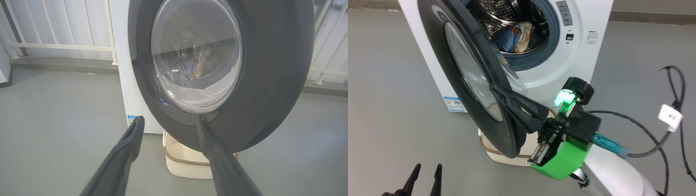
- Which has the lower depth value, the spot at (25, 107) or the white railing at (67, 46)? Reply in plain English.
- Checking the spot at (25, 107) against the white railing at (67, 46), the one with less depth is the spot at (25, 107).
- Which has the lower depth value, the spot at (45, 19) or the spot at (286, 183)? Reply in plain English.
- Checking the spot at (45, 19) against the spot at (286, 183), the one with less depth is the spot at (286, 183).
- Which has the lower depth value, the spot at (301, 75) or the spot at (286, 123)? Reply in plain English.
- Checking the spot at (301, 75) against the spot at (286, 123), the one with less depth is the spot at (301, 75).
- distance camera the spot at (34, 46)
Give it in millimeters. Reply in plain English.
- The camera sees the spot at (34, 46) at a depth of 1162 millimetres.
- How far off is the spot at (38, 64) from whoever took this picture in millimeters? Reply in plain English.
- In camera coordinates, the spot at (38, 64) has a depth of 1155 millimetres.
